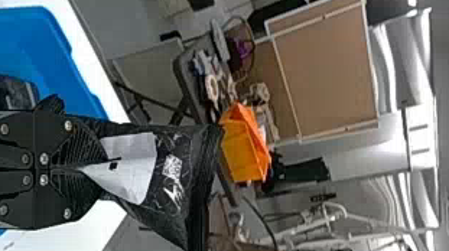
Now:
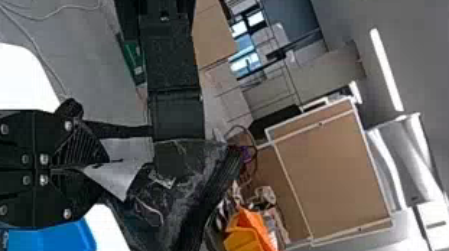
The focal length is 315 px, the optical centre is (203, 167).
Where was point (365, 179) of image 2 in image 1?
[360, 80]
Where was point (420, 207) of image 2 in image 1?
[409, 110]
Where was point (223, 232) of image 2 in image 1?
[216, 125]
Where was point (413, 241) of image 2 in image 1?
[394, 142]
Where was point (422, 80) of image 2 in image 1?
out of view
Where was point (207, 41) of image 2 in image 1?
out of view
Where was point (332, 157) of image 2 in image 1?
[331, 55]
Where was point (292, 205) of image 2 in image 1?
[284, 103]
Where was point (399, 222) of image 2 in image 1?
[384, 124]
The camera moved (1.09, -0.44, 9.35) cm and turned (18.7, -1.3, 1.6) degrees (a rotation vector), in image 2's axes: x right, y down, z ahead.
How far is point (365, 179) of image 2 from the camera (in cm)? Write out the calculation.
In image 1: (360, 80)
Lens distortion: small
Without the rotation = (360, 80) rotated by (-18.7, 1.3, -1.6) degrees = (362, 180)
Shift in x = 362 − 365 = -3 px, too small to triangulate
Estimated depth ≈ 335.8 cm
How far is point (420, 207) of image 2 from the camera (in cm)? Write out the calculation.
In image 1: (409, 110)
Lens distortion: small
Without the rotation = (409, 110) rotated by (-18.7, 1.3, -1.6) degrees = (417, 208)
Shift in x = 417 − 420 = -3 px, too small to triangulate
Estimated depth ≈ 399.6 cm
